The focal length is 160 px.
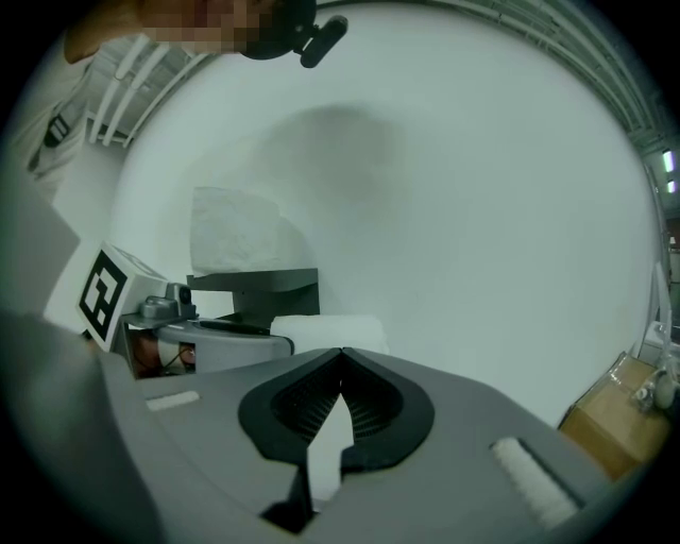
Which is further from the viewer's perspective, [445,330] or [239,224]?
[445,330]

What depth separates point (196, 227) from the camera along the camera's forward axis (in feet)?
0.438

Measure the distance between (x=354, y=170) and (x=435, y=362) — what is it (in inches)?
12.61

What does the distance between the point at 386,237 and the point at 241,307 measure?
270 mm

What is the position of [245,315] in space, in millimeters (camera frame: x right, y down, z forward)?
(-169, 82, 257)

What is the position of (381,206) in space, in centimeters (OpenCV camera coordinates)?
(5.8, -8.9, 21.6)

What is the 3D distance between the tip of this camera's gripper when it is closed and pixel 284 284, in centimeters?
7.6

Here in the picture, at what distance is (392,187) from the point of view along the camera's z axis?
0.697 feet

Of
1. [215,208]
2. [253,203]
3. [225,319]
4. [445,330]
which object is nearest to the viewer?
[215,208]

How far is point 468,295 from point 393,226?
15.1 cm

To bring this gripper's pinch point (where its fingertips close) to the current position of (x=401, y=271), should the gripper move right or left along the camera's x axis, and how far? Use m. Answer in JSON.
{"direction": "right", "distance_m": 0.090}

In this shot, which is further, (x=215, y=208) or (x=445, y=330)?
(x=445, y=330)

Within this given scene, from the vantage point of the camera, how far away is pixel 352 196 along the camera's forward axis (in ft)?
0.729

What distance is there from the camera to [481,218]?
192mm

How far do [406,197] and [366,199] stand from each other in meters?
0.059

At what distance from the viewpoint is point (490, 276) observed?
0.191 m

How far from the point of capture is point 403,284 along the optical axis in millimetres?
214

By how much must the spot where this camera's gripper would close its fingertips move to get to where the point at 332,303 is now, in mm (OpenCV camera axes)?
(-6, -3, 125)

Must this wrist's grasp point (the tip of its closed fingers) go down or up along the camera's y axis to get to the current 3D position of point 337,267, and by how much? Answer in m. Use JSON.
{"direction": "up", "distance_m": 0.056}

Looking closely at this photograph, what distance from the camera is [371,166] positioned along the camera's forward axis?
0.709 ft

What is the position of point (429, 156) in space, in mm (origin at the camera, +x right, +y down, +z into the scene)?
(138, -176, 201)

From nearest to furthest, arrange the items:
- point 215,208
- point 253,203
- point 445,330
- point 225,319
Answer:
point 215,208
point 253,203
point 445,330
point 225,319

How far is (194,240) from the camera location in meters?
0.135

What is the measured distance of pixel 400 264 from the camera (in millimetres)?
214

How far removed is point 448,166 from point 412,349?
286 mm

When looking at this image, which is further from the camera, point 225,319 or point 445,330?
point 225,319

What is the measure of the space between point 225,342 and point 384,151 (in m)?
0.302
